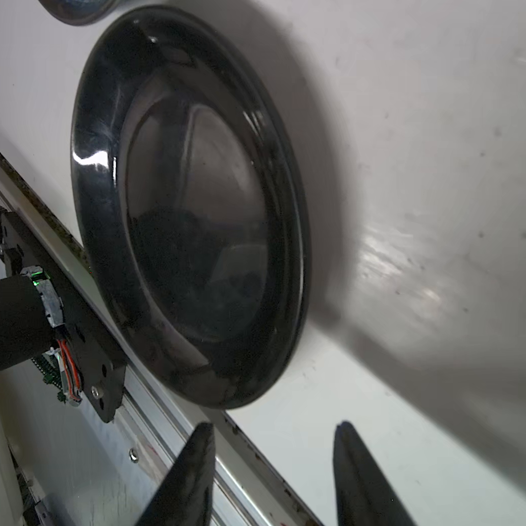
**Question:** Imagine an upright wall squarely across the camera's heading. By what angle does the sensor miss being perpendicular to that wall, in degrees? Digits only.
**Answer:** 44

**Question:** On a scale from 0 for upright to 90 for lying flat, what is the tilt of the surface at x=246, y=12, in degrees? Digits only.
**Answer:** 90

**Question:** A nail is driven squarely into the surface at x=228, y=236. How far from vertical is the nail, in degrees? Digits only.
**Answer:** 0

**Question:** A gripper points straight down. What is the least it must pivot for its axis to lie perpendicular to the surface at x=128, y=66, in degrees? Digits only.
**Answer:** 23

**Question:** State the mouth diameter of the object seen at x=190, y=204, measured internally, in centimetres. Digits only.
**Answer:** 12.8

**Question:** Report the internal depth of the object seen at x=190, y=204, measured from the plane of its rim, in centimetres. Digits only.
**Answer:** 1.1

